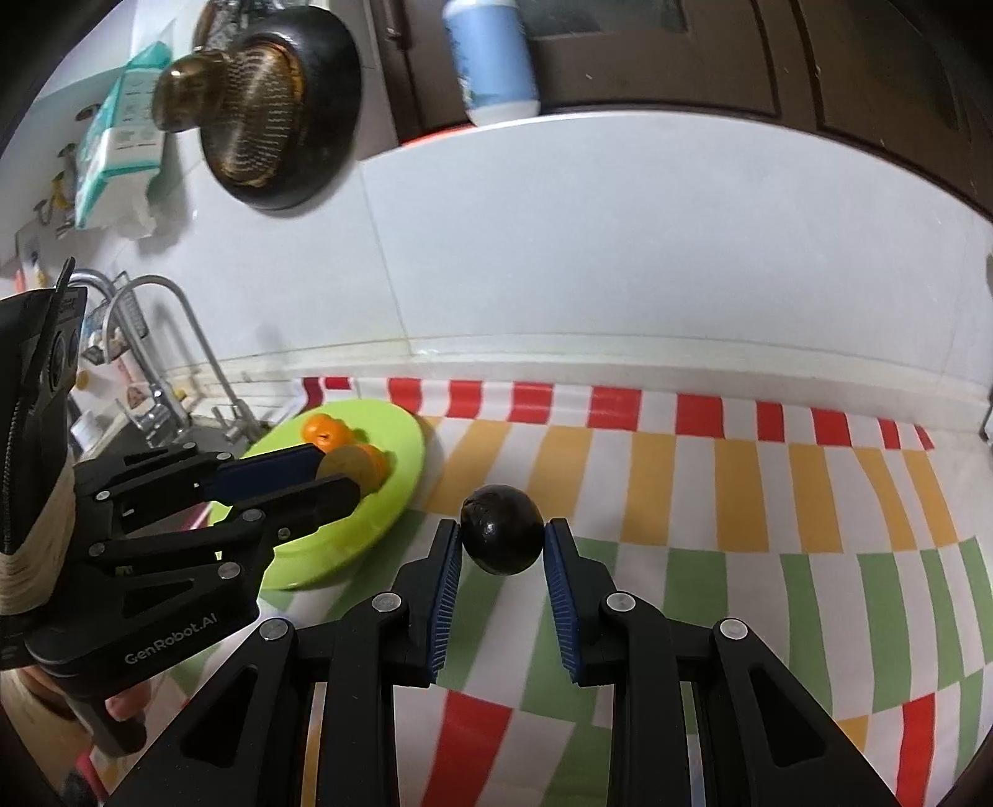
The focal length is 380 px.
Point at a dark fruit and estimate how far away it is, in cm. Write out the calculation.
Pixel: (501, 531)
Endpoints: (502, 485), (502, 575)
Size in the image = 575 - 485 = 90 px
Actual size ≈ 2.9 cm
Depth = focal length × actual size / size in the image = 380 × 2.9 / 90 = 12.2 cm
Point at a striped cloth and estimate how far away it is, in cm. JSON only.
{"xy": [736, 544], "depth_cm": 20.1}
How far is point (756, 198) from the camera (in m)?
0.194
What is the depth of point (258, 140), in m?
0.211
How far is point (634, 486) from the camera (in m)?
0.257
